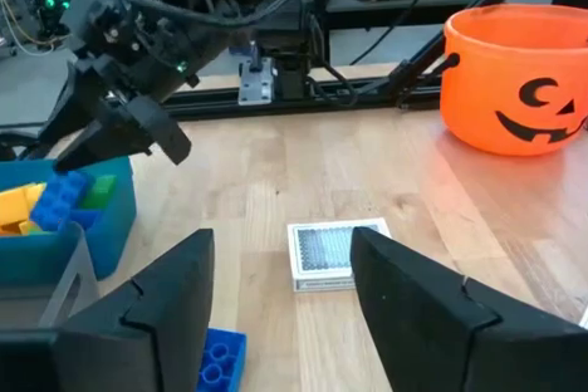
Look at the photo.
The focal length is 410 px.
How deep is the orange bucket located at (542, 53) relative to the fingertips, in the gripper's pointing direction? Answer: 29.8 centimetres
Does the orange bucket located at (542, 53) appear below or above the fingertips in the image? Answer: above
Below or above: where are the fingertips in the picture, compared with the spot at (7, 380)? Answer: above
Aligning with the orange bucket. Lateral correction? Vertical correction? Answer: right: 27.1 centimetres, up: 2.9 centimetres
